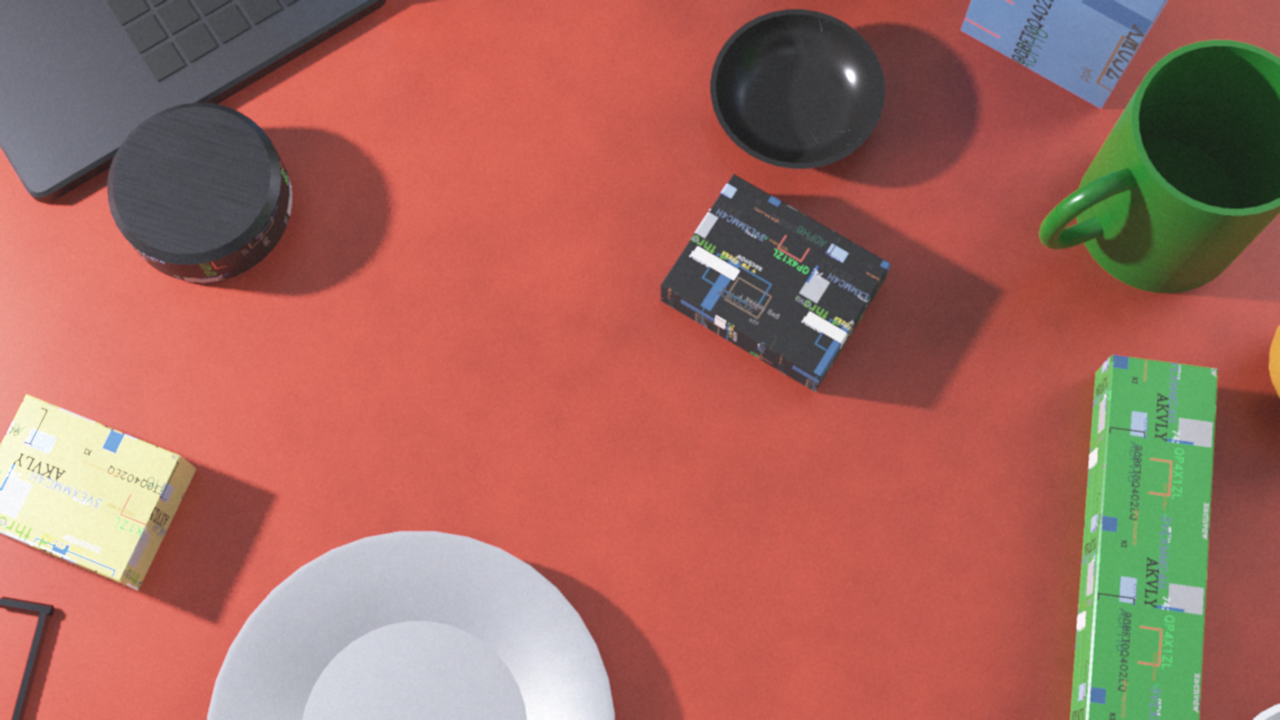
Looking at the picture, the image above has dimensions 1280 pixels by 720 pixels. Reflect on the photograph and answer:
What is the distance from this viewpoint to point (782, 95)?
873mm

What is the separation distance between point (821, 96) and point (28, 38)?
408 millimetres

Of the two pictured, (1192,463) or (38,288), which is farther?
(38,288)

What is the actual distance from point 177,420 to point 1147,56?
0.523 meters

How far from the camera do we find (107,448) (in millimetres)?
800

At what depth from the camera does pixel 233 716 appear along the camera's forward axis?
0.778 meters

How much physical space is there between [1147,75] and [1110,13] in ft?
0.158

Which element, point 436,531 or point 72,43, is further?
point 72,43

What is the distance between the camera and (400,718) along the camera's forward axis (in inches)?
31.02

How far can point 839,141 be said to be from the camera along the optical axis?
0.860 m

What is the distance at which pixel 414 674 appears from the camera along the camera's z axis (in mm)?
794

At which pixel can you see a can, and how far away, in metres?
(200, 192), 0.829 metres

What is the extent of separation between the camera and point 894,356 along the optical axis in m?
0.838

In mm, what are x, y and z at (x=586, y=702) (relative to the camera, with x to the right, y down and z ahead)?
(-24, 156, 778)

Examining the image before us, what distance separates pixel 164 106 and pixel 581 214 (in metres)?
0.219

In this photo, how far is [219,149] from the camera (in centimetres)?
83.5

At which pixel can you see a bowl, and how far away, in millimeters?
(797, 88), 874 millimeters

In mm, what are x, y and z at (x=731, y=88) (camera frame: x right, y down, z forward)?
(46, -138, 868)
